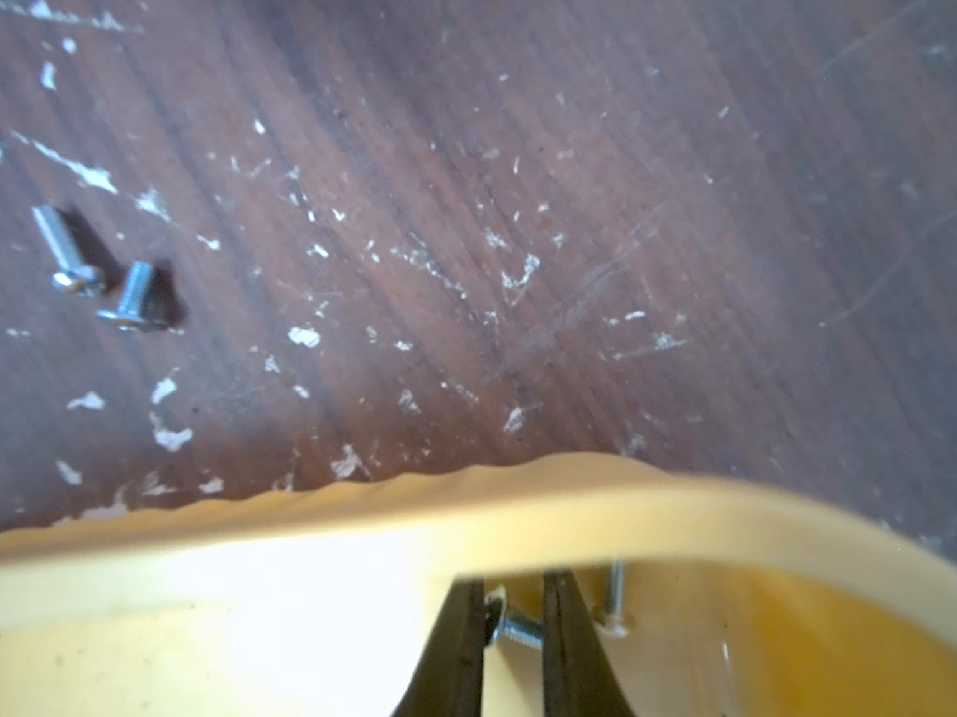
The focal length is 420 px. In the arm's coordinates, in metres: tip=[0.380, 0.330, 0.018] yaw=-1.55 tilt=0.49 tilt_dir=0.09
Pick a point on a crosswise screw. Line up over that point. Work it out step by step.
Crosswise screw: at (515, 628)
Where the gripper would land: (506, 587)
Error right in the picture ≈ 0.003 m
Error up in the picture ≈ -0.007 m
Picture right, in the arm's axes = (cos(yaw), sin(yaw)) = (cos(-1.55), sin(-1.55)) = (0.021, -1.000)
Picture up, in the arm's axes = (-sin(yaw), cos(yaw)) = (1.000, 0.021)
Move = error right * picture right + error up * picture up = 0.003 * (0.021, -1.000) + (-0.007) * (1.000, 0.021) = (-0.007, -0.003) m
New position = tip + move = (0.380, 0.330) + (-0.007, -0.003) = (0.373, 0.327) m
Distance to move = sqrt((-0.007)^2 + (-0.003)^2) = 0.008 m
Lined up before the move (within 0.02 m)? 0.008 < 0.02, so yes
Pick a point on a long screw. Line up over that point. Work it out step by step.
Long screw: at (64, 249)
Where the gripper would land: (506, 587)
Error right in the picture ≈ -0.106 m
Error up in the picture ≈ 0.075 m
Picture right, in the arm's axes = (cos(yaw), sin(yaw)) = (cos(-1.55), sin(-1.55)) = (0.021, -1.000)
Picture up, in the arm's axes = (-sin(yaw), cos(yaw)) = (1.000, 0.021)
Move = error right * picture right + error up * picture up = -0.106 * (0.021, -1.000) + 0.075 * (1.000, 0.021) = (0.073, 0.108) m
New position = tip + move = (0.380, 0.330) + (0.073, 0.108) = (0.453, 0.438) m
Distance to move = sqrt(0.073^2 + 0.108^2) = 0.130 m
Lined up before the move (within 0.02 m)? 0.130 >= 0.02, so no
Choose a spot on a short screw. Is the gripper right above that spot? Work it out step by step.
Short screw: at (134, 302)
Where the gripper would land: (506, 587)
Error right in the picture ≈ -0.087 m
Error up in the picture ≈ 0.063 m
Picture right, in the arm's axes = (cos(yaw), sin(yaw)) = (cos(-1.55), sin(-1.55)) = (0.021, -1.000)
Picture up, in the arm's axes = (-sin(yaw), cos(yaw)) = (1.000, 0.021)
Move = error right * picture right + error up * picture up = -0.087 * (0.021, -1.000) + 0.063 * (1.000, 0.021) = (0.061, 0.088) m
New position = tip + move = (0.380, 0.330) + (0.061, 0.088) = (0.441, 0.418) m
Distance to move = sqrt(0.061^2 + 0.088^2) = 0.107 m
Lined up (within 0.02 m)? 0.107 >= 0.02, so no
